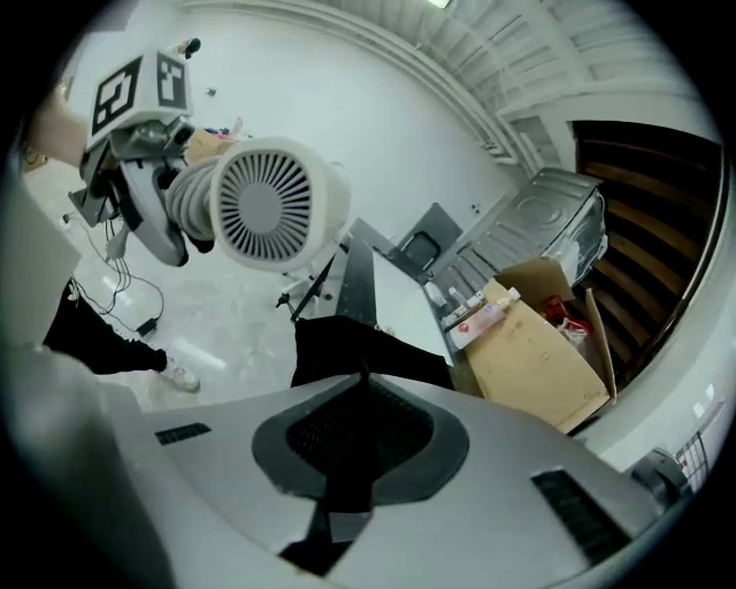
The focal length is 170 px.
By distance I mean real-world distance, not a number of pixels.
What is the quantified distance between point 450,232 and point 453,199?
0.496m

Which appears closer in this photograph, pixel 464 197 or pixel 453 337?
pixel 453 337

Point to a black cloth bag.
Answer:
(346, 346)

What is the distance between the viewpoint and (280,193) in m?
0.069

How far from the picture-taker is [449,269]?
119.7 centimetres

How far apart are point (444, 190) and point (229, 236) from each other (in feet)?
8.996

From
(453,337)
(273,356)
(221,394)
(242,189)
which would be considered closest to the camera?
(242,189)

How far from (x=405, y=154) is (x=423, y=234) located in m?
1.102

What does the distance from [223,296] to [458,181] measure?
296.9cm

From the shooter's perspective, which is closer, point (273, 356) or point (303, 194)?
point (303, 194)

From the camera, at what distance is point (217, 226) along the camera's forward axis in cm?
7.4

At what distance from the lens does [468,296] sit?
94.2 cm

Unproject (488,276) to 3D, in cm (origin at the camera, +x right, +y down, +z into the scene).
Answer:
(68.8, -8.3, 88.4)

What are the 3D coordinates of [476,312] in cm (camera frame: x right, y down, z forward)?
(38.0, 7.5, 55.2)

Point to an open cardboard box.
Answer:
(541,346)

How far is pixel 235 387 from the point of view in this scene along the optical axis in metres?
0.680

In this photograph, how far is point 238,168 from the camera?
62 mm

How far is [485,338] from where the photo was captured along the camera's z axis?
19.60 inches

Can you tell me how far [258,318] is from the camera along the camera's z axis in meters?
1.041
